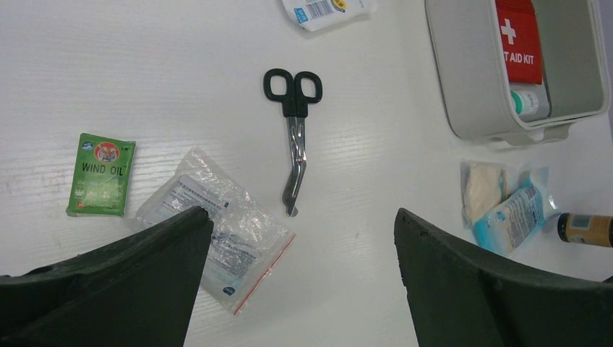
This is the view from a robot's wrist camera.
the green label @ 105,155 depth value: 22.5 centimeters
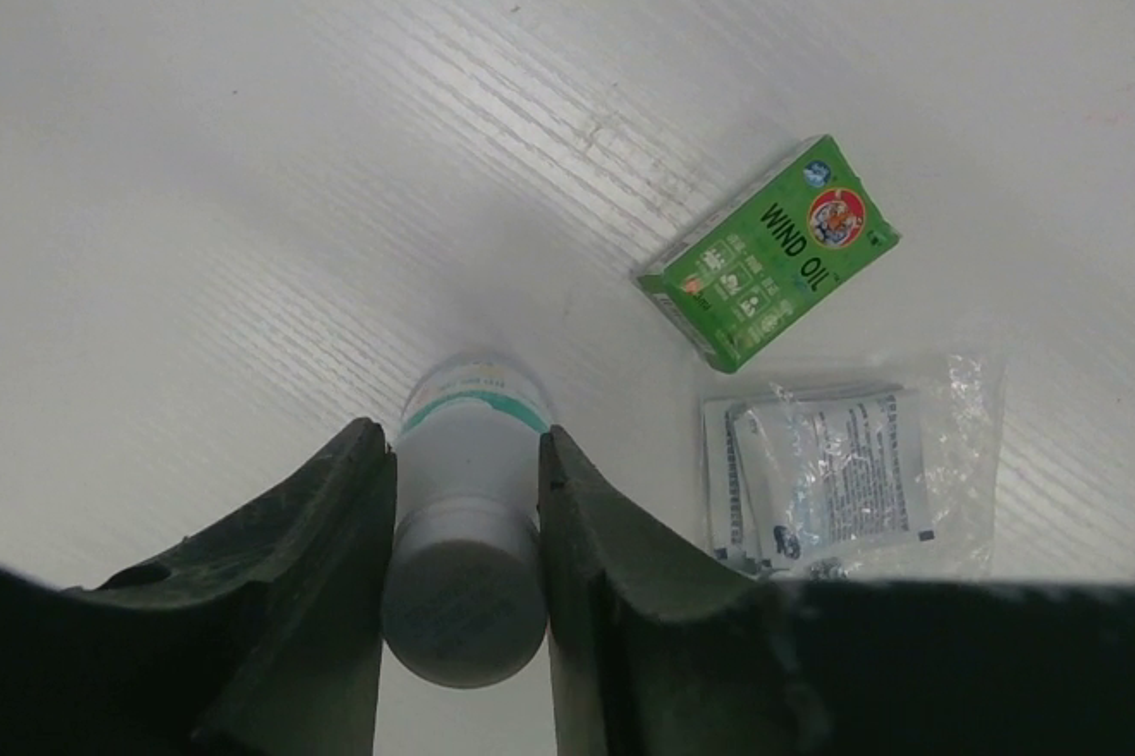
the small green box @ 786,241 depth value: 18.9 centimeters
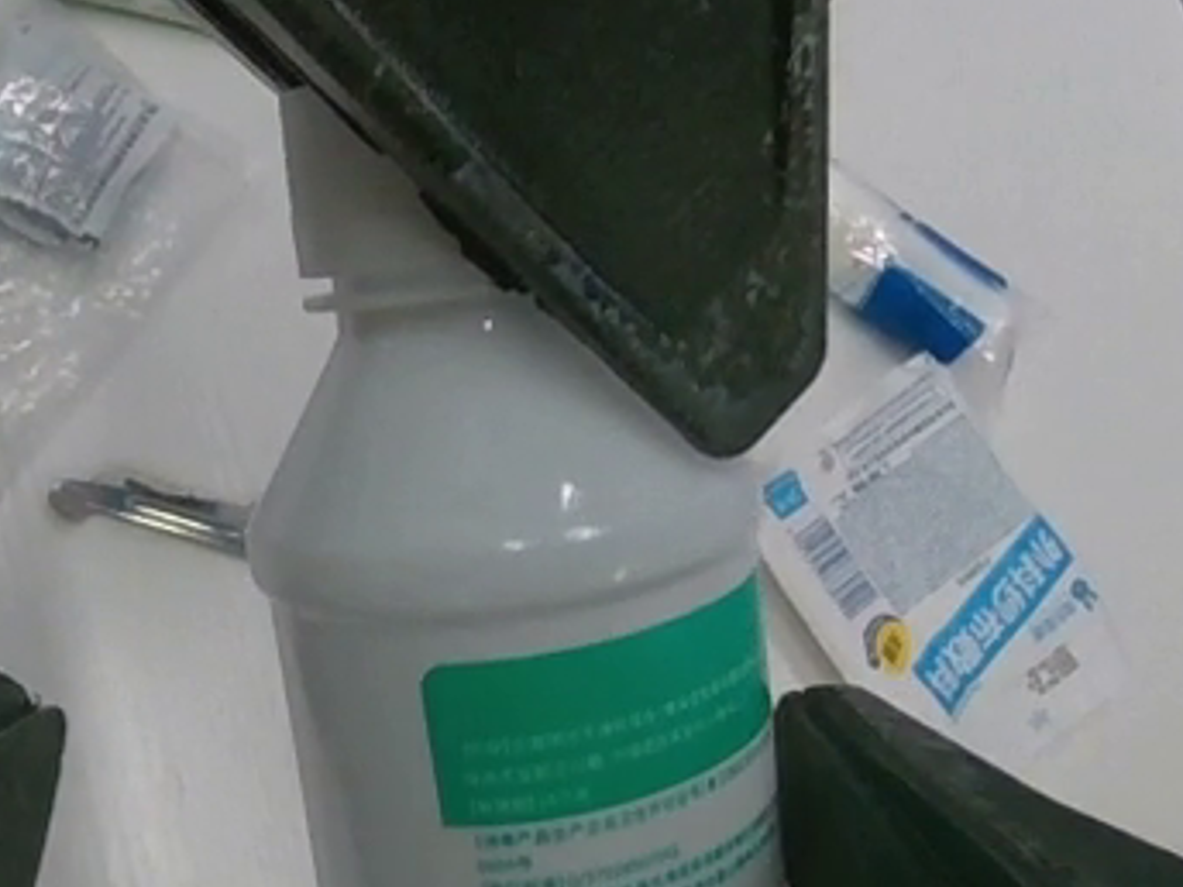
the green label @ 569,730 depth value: 11.4 centimeters
